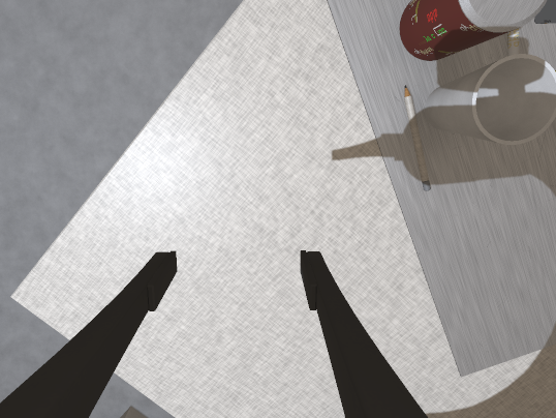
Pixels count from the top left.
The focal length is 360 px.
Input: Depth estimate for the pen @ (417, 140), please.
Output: 38.4cm
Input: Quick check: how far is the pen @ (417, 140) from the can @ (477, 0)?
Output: 15.2cm
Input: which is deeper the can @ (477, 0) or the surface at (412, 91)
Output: the surface at (412, 91)
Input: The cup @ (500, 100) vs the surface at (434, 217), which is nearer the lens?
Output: the cup @ (500, 100)
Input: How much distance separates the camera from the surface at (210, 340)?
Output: 44.1cm
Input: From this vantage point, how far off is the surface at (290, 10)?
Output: 36.1cm
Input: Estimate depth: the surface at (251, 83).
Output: 37.6cm
